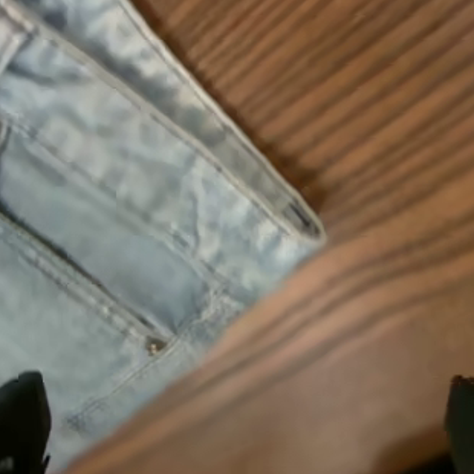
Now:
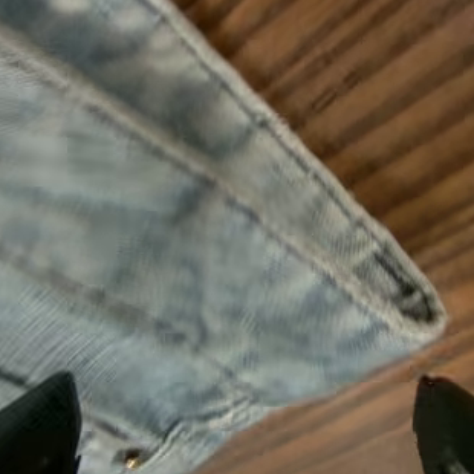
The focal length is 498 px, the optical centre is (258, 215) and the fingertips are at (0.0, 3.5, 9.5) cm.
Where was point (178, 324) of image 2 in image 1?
[185, 235]
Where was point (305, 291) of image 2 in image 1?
[245, 210]
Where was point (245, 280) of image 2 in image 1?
[217, 204]
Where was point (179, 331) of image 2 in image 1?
[185, 240]
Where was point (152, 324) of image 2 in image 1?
[172, 235]
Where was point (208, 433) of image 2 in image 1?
[202, 326]
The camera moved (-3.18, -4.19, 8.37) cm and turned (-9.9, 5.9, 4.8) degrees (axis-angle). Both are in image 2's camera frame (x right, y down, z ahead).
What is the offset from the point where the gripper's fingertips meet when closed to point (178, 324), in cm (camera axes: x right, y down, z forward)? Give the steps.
In image 1: (185, 235)
Lens distortion: small
Corrected for the turn = (185, 235) rotated by (9.9, -5.9, -4.8) degrees = (129, 157)
Shift in y = 157 − 324 = -167 px
Pixels from centre = 157 − 215 = -58 px
Depth = (focal length × move down − pixels from centre × move ahead) / shift = (498 × (-4.19) − (-58) × 8.37) / (-167) = (-2086.62 − (-485.46)) / (-167) = -1601.16 / (-167) = 9.6 cm
Right of the camera = (x − centre x) × depth / focal length = (178 − 258) × 9.6 / 498 = -1.5 cm
Down from the camera = (y − centre y) × depth / focal length = (324 − 215) × 9.6 / 498 = 2.1 cm
Offset = (right, down, depth) − fingertips = (-1.5, 2.1, 9.6) − (0.0, 3.5, 9.5) = (-1.5, -1.4, 0.1) cm
Between the fingers? maybe
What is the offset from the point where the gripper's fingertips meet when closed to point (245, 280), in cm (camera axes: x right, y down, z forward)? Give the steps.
In image 1: (217, 204)
Lens distortion: small
Corrected for the turn = (217, 204) rotated by (9.9, -5.9, -4.8) degrees = (159, 122)
Shift in y = 122 − 280 = -158 px
Pixels from centre = 122 − 215 = -93 px
Depth = (focal length × move down − pixels from centre × move ahead) / shift = (498 × (-4.19) − (-93) × 8.37) / (-158) = (-2086.62 − (-778.41)) / (-158) = -1308.21 / (-158) = 8.3 cm
Right of the camera = (x − centre x) × depth / focal length = (245 − 258) × 8.3 / 498 = -0.2 cm
Down from the camera = (y − centre y) × depth / focal length = (280 − 215) × 8.3 / 498 = 1.1 cm
Offset = (right, down, depth) − fingertips = (-0.2, 1.1, 8.3) − (0.0, 3.5, 9.5) = (-0.2, -2.4, -1.2) cm
Between the fingers? no
